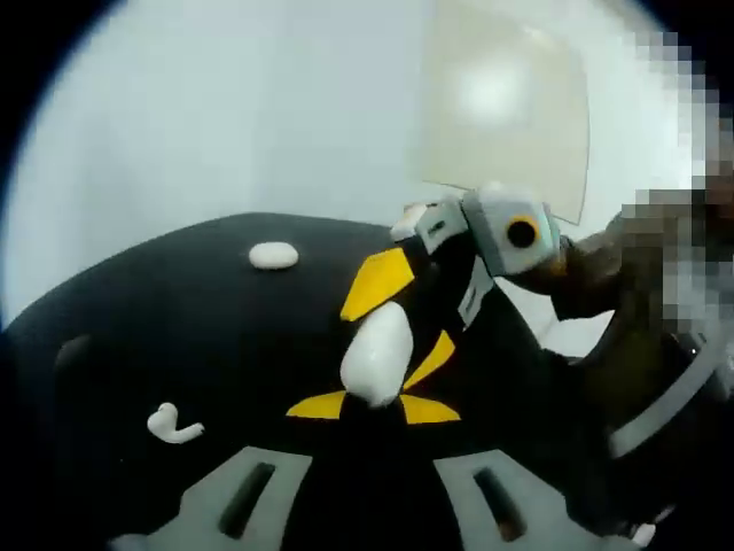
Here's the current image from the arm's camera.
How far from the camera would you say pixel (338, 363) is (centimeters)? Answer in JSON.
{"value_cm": 15.7}
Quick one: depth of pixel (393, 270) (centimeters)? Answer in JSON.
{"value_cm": 14.4}
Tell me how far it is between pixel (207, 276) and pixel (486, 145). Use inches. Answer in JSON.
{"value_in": 27.8}
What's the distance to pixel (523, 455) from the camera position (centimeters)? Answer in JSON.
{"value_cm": 9.1}
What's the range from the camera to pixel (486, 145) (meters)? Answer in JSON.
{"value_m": 0.545}
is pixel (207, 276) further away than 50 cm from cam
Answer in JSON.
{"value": false}
